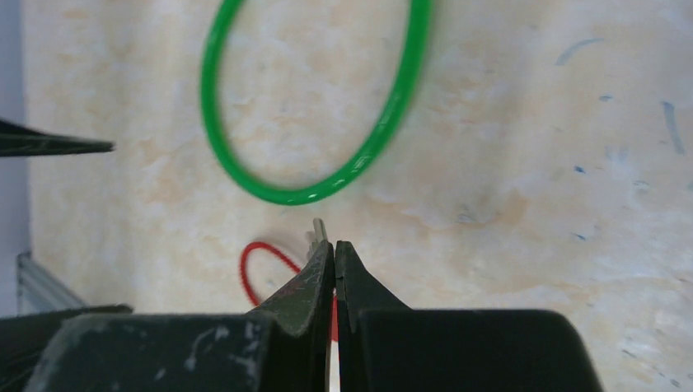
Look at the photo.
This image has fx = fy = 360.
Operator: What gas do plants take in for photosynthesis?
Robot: Carbon dioxide
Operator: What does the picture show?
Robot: A black gripper is over a mottled beige surface with a curved green tube, a thin red loop and some blue marks.
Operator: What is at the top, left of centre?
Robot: A curved, glossy green tube
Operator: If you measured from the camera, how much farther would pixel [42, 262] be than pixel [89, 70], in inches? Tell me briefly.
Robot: Estimated 5.6 inches.
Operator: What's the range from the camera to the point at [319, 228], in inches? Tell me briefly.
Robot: The depth is 10.4 inches.
